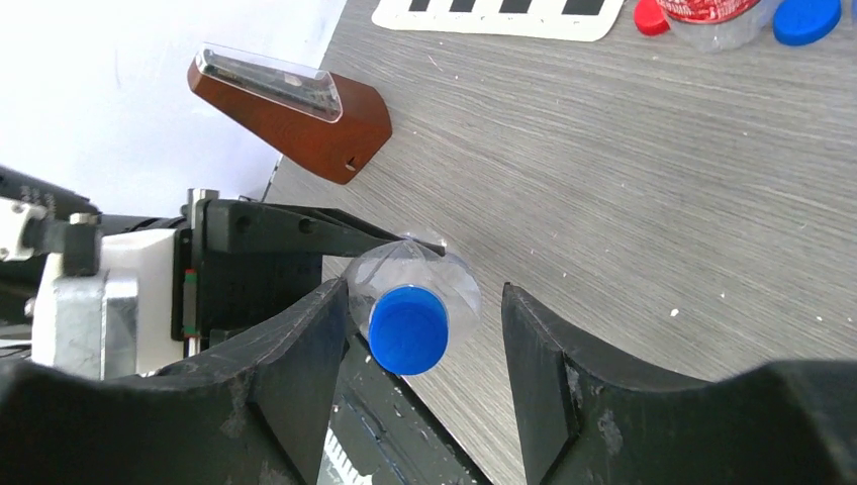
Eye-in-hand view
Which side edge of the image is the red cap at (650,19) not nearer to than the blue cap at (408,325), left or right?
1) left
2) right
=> 1
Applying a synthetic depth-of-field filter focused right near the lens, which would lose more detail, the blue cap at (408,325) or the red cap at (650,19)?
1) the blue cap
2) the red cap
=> 2
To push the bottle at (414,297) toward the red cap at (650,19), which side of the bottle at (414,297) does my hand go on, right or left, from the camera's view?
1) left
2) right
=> 1
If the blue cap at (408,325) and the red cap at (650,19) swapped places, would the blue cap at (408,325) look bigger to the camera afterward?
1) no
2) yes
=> 1
